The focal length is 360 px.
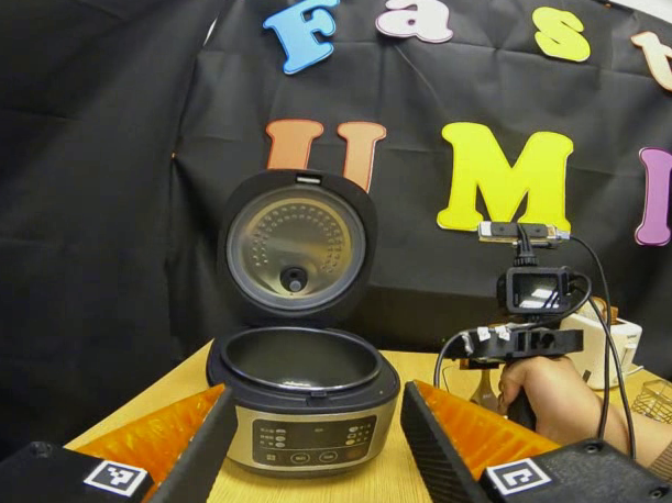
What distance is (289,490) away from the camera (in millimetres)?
278

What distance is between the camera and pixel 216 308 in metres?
0.886

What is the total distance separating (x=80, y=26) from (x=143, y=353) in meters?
1.029

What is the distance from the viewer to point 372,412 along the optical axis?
0.927 ft

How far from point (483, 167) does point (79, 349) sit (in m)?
1.106

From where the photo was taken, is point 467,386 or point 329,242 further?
point 467,386

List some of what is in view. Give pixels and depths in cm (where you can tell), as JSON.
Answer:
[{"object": "chopstick holder", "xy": [660, 401]}, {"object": "open rice cooker", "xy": [303, 389], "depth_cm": 28.6}]

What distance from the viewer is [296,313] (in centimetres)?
46.0

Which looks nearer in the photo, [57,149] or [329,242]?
[329,242]

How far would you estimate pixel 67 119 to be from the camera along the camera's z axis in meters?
0.591

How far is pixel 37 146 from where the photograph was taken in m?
0.545

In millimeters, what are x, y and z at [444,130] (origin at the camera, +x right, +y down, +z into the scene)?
(257, -321, 744)

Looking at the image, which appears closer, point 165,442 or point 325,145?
point 165,442

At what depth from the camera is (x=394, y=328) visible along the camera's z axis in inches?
31.29

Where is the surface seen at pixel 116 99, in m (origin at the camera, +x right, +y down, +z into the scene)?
(-0.569, -0.446, 0.690)

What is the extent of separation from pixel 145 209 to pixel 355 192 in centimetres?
66.0

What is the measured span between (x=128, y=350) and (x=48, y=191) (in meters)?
0.518

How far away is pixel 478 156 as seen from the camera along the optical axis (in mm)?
721
